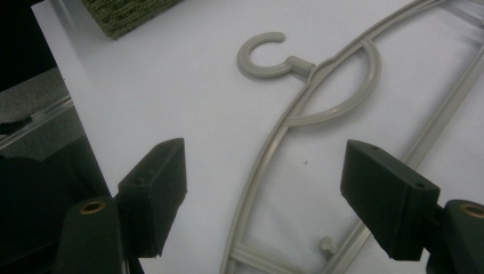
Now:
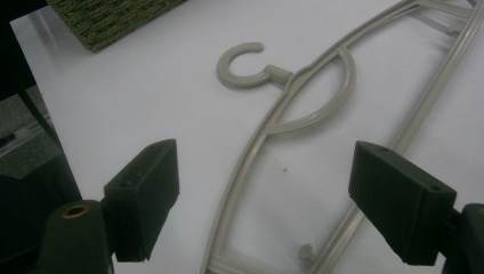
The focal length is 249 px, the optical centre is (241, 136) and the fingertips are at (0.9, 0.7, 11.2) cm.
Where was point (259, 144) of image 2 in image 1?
[280, 136]
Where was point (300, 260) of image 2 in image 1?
[320, 252]
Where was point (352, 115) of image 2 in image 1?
[375, 110]
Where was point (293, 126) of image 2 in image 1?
[314, 119]
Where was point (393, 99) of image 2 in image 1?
[419, 95]
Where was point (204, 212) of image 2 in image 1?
[226, 202]
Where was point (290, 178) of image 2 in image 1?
[310, 171]
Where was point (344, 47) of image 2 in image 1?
[369, 39]
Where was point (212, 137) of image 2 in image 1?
[233, 128]
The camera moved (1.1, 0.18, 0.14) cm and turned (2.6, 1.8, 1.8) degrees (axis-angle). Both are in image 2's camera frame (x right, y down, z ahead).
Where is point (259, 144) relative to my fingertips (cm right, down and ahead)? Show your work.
In image 1: (280, 136)
Lens distortion: small
Without the rotation = (280, 136) rotated by (-2.6, -1.8, -1.8) degrees = (272, 146)
Parallax in x = 272 − 259 = 13 px
Pixels from centre = 272 − 241 = 31 px
Depth = (focal length × move right − pixels from centre × move ahead) / parallax = (249 × 1.1 − 31 × 0.14) / 13 = (273.9 − 4.34) / 13 = 269.56 / 13 = 20.7 cm
Right of the camera = (x − centre x) × depth / focal length = (259 − 241) × 20.7 / 249 = 1.5 cm
Down from the camera = (y − centre y) × depth / focal length = (144 − 136) × 20.7 / 249 = 0.7 cm
From the fingertips = (right, down, depth) − fingertips = (1.5, 0.7, 20.7) − (0.9, 0.7, 11.2) = (0.6, 0.0, 9.5) cm
Between the fingers? no
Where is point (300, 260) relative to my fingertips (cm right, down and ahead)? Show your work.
In image 1: (320, 252)
Lens distortion: small
Without the rotation = (320, 252) rotated by (-2.6, -1.8, -1.8) degrees = (317, 262)
Parallax in x = 317 − 300 = 17 px
Pixels from centre = 317 − 241 = 76 px
Depth = (focal length × move right − pixels from centre × move ahead) / parallax = (249 × 1.1 − 76 × 0.14) / 17 = (273.9 − 10.64) / 17 = 263.26 / 17 = 15.5 cm
Right of the camera = (x − centre x) × depth / focal length = (300 − 241) × 15.5 / 249 = 3.7 cm
Down from the camera = (y − centre y) × depth / focal length = (260 − 136) × 15.5 / 249 = 7.7 cm
From the fingertips = (right, down, depth) − fingertips = (3.7, 7.7, 15.5) − (0.9, 0.7, 11.2) = (2.8, 7.0, 4.3) cm
Between the fingers? no
